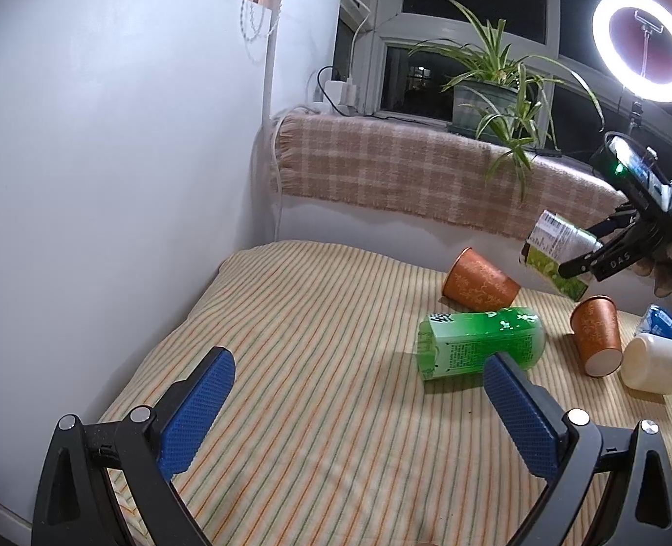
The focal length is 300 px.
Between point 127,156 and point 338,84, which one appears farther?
point 338,84

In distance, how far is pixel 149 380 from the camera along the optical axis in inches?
8.74

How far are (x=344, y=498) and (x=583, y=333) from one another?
31.5 centimetres

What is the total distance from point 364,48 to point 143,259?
1.07 metres

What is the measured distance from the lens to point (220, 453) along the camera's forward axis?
17.8cm

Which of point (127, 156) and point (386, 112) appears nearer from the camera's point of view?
point (127, 156)

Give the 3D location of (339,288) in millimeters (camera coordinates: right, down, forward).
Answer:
(5, 19, 373)

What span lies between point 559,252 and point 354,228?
12.69 inches

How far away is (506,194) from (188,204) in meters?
0.45

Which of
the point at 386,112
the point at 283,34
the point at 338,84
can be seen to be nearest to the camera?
the point at 283,34

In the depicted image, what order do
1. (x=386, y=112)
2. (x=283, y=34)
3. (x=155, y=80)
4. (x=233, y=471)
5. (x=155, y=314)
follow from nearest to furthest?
(x=233, y=471)
(x=155, y=80)
(x=155, y=314)
(x=283, y=34)
(x=386, y=112)

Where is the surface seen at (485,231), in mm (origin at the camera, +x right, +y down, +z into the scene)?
(236, -65, 432)

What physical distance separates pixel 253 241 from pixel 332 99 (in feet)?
1.15

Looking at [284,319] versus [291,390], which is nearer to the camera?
[291,390]

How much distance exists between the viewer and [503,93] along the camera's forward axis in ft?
1.34

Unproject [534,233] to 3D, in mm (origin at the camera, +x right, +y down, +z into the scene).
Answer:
(222, -44, 283)

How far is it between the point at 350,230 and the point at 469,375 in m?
0.31

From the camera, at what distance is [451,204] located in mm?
425

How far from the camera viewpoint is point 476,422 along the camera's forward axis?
0.21 m

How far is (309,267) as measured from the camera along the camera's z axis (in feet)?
1.35

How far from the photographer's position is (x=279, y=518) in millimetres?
143

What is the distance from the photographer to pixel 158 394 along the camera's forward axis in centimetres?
21.0

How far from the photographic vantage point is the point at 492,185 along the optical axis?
0.39 m
